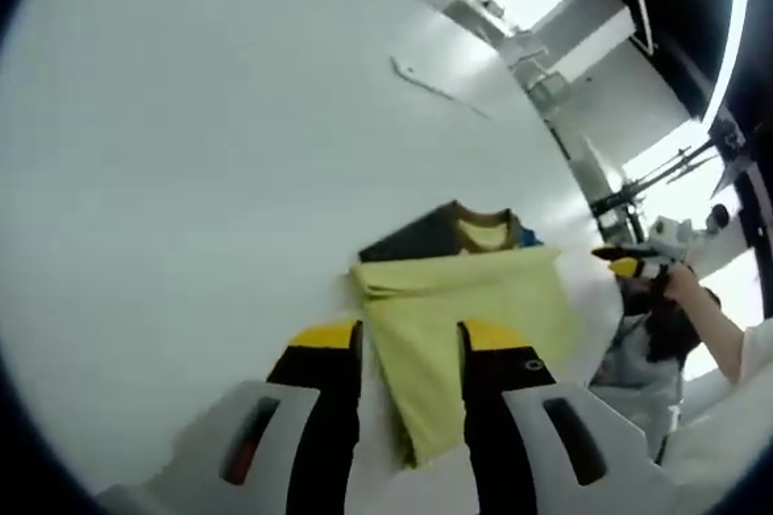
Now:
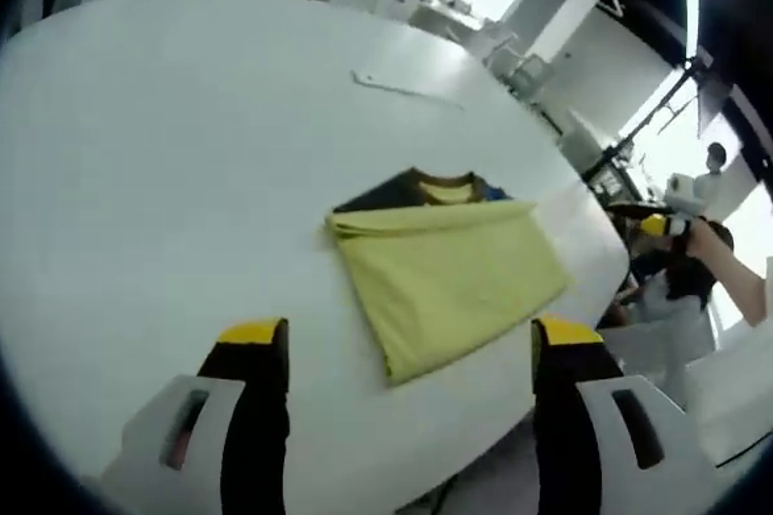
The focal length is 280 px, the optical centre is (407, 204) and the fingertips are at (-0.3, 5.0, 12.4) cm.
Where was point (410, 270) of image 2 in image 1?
[441, 340]
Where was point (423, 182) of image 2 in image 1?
[462, 219]
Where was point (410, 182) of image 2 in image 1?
[449, 218]
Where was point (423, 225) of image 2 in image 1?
[457, 282]
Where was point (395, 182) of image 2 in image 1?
[434, 216]
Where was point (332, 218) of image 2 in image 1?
[361, 271]
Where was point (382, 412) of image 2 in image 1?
[393, 492]
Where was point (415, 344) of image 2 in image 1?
[440, 429]
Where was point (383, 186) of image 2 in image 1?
[421, 220]
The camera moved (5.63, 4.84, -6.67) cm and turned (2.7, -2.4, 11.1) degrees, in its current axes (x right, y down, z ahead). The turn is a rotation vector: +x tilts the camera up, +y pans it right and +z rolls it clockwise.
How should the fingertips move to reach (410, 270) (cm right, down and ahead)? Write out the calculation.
Match in image 1: (441, 340)
Lens distortion: too large to triangulate
Depth ~ 27.2 cm
Right of the camera ~ 0.2 cm
Down from the camera ~ 6.6 cm
From the fingertips = (right, down, depth) - fingertips = (0.2, 6.6, 27.2) - (-0.3, 5.0, 12.4) = (0.5, 1.6, 14.8) cm
Would closing now pinch that exact spot? no
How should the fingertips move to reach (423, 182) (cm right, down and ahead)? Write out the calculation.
Match in image 1: (462, 219)
Lens distortion: small
With the camera's turn undone = (462, 219) rotated by (-2.7, 2.4, -11.1) degrees = (478, 220)
Parallax in x = 478 - 423 = 55 px
Pixels from centre = 478 - 407 = 71 px
Depth = (focal length * move right - pixels from centre * move ahead) / parallax = (280 * 5.63 - 71 * (-6.67)) / 55 = (1576.4 - (-473.57)) / 55 = 2049.97 / 55 = 37.3 cm
Right of the camera = (x - centre x) * depth / focal length = (423 - 407) * 37.3 / 280 = 2.1 cm
Down from the camera = (y - centre y) * depth / focal length = (182 - 204) * 37.3 / 280 = -2.9 cm
From the fingertips = (right, down, depth) - fingertips = (2.1, -2.9, 37.3) - (-0.3, 5.0, 12.4) = (2.4, -7.9, 24.9) cm
Would closing now pinch that exact spot? no
